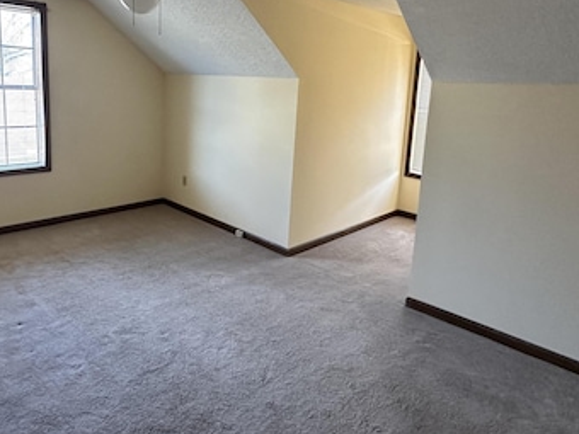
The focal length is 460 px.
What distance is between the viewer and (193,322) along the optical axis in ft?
9.85

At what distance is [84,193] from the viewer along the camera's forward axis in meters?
4.69

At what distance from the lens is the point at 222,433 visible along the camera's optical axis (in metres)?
2.16

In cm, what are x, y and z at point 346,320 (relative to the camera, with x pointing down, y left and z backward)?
(65, -35, -322)

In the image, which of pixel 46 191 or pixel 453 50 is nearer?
pixel 453 50

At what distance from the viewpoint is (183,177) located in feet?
16.9

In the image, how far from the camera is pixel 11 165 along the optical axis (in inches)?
162

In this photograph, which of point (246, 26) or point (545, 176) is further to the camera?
point (246, 26)

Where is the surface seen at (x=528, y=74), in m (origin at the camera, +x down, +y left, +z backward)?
(-0.82, -1.32, -2.67)

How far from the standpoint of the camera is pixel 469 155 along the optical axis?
306 cm

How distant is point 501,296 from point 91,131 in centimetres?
391

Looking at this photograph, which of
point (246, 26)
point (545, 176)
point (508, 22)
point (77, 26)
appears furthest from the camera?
point (77, 26)

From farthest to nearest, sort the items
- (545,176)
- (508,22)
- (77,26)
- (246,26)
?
(77,26) > (246,26) > (545,176) > (508,22)

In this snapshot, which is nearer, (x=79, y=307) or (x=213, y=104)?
(x=79, y=307)

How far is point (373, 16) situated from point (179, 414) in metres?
3.51

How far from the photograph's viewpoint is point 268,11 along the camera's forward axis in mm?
3262

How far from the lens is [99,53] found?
4.38 m

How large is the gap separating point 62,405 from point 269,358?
1.09 m

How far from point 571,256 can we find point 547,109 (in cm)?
83

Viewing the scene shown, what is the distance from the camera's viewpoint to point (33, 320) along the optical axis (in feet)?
9.33

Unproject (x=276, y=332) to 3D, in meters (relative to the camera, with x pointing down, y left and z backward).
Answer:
(0.69, 0.10, -3.00)

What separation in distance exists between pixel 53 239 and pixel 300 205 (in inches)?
90.3

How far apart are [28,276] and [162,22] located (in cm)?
240
